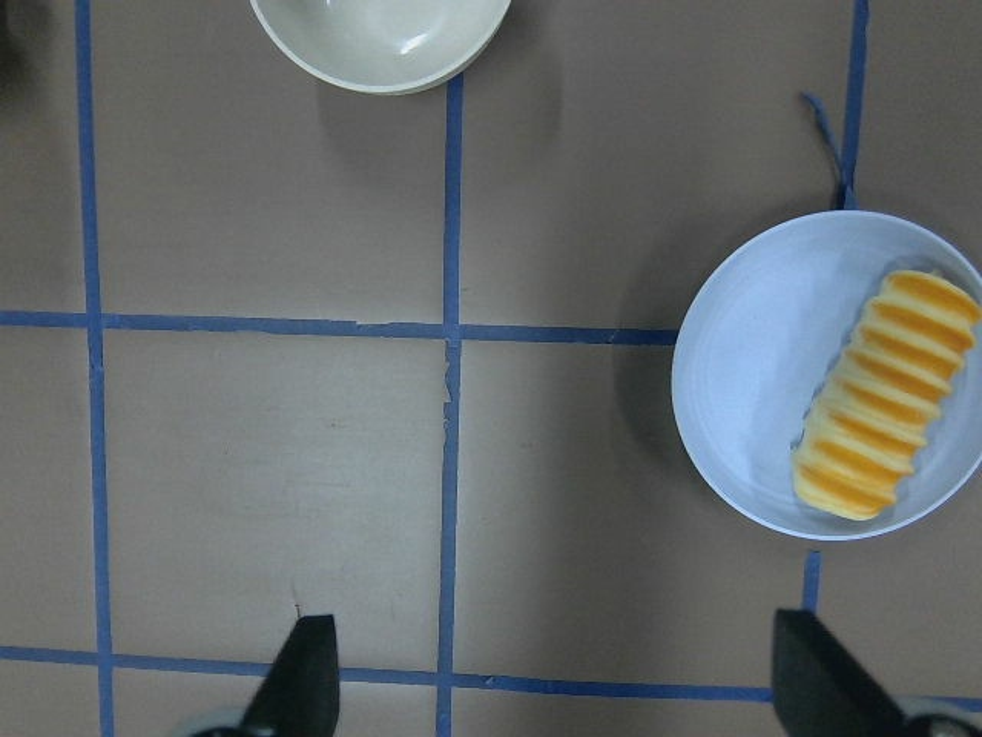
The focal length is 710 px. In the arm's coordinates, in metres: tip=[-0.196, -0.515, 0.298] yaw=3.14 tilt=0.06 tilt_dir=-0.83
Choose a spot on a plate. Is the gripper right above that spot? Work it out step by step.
Plate: pixel (379, 46)
Spot straight below the gripper: (538, 428)
Offset right in the image ≈ -0.092 m
Offset up in the image ≈ 0.239 m
Image right, in the arm's axes = (cos(yaw), sin(yaw)) = (cos(3.14), sin(3.14)) = (-1.000, 0.002)
Image up, in the arm's axes = (-sin(yaw), cos(yaw)) = (-0.002, -1.000)
Move = offset right · image right + offset up · image up = -0.092 · (-1.000, 0.002) + 0.239 · (-0.002, -1.000) = (0.092, -0.239) m
New position = tip + move = (-0.196, -0.515) + (0.092, -0.239) = (-0.104, -0.754) m
Length of the move = √(0.092² + (-0.239)²) = 0.256 m
Lined up (within 0.02 m)? 0.256 ≥ 0.02, so no
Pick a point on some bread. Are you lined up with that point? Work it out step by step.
Bread: pixel (878, 403)
Spot straight below the gripper: (538, 428)
Offset right in the image ≈ 0.196 m
Offset up in the image ≈ 0.018 m
Image right, in the arm's axes = (cos(yaw), sin(yaw)) = (cos(3.14), sin(3.14)) = (-1.000, 0.002)
Image up, in the arm's axes = (-sin(yaw), cos(yaw)) = (-0.002, -1.000)
Move = offset right · image right + offset up · image up = 0.196 · (-1.000, 0.002) + 0.018 · (-0.002, -1.000) = (-0.196, -0.018) m
New position = tip + move = (-0.196, -0.515) + (-0.196, -0.018) = (-0.392, -0.533) m
Length of the move = √((-0.196)² + (-0.018)²) = 0.197 m
Lined up (within 0.02 m)? 0.197 ≥ 0.02, so no
